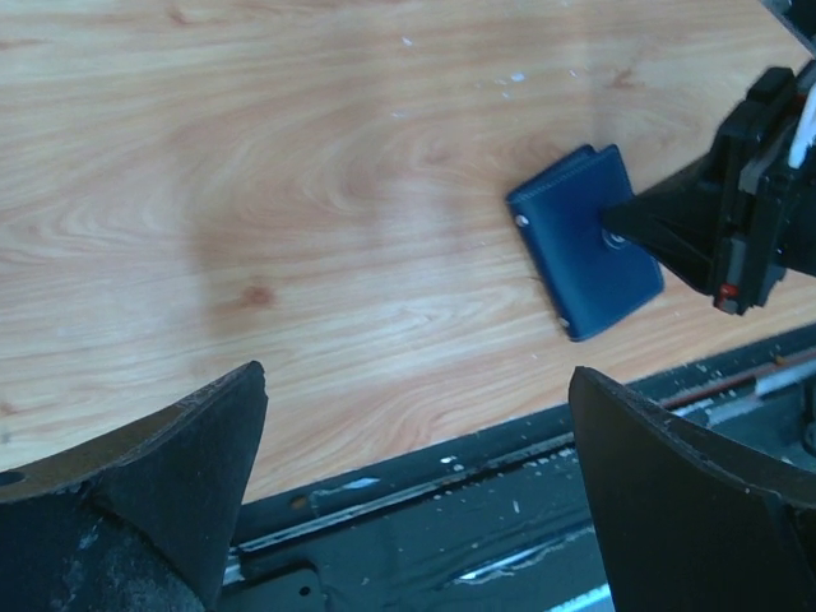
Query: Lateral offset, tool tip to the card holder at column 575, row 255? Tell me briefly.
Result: I'd say 3.8 in right.
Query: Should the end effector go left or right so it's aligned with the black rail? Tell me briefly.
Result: The answer is right.
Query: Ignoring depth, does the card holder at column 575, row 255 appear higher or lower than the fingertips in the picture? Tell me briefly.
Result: In the picture, the card holder at column 575, row 255 appears higher than the fingertips.
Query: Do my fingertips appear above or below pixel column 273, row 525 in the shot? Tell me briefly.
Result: The fingertips appear above pixel column 273, row 525 in the shot.
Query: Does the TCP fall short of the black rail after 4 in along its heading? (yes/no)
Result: no
